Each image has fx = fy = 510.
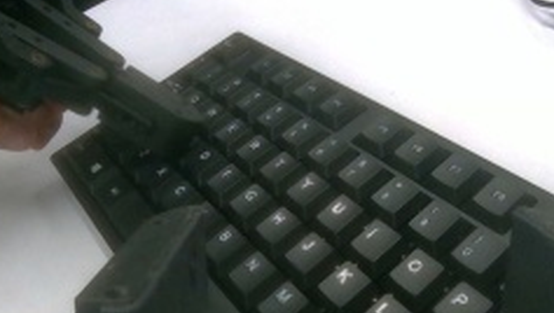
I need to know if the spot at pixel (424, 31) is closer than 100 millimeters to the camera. Nope.
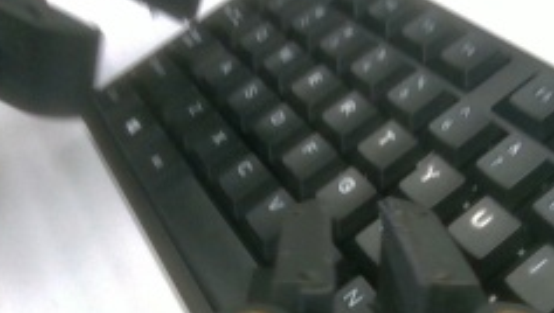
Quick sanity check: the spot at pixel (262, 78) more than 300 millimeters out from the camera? Nope.
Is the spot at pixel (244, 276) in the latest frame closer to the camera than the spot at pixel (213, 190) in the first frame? Yep.
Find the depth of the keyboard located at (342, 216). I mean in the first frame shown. 183 millimeters.
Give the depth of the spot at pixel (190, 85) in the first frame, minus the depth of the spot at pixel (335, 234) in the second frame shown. 146 millimeters.
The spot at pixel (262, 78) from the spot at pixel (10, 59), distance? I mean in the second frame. 98 millimeters.
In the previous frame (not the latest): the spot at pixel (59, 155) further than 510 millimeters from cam Nope.
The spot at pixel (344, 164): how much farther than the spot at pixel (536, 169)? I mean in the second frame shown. 24 millimeters.
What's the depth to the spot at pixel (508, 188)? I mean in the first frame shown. 170 millimeters.
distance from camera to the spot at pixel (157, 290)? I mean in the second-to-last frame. 74 millimeters.
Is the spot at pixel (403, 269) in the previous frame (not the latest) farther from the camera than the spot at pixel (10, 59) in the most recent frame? Yep.
